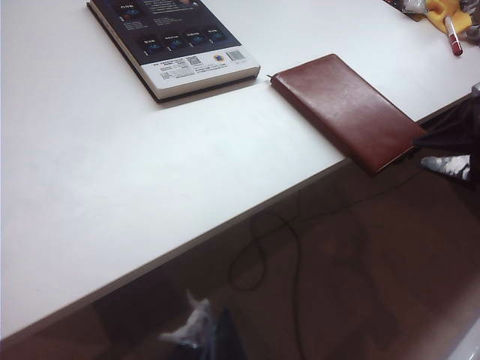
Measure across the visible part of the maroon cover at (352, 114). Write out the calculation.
True size ≈ 21.5 cm
Endpoints: (295, 66), (400, 155)
Size in pixels = √((400 - 295)² + (155 - 66)²) = 138 px
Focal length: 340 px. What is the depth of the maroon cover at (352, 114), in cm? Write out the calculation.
Distance = focal length · true size / size in pixels = 340 · 21.5 / 138 = 53.0 cm
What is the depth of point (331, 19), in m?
0.72
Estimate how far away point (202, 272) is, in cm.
112.6
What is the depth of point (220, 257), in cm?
117.1
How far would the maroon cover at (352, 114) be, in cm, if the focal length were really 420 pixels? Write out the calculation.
Distance = focal length · true size / size in pixels = 420 · 21.5 / 138 = 65.4 cm
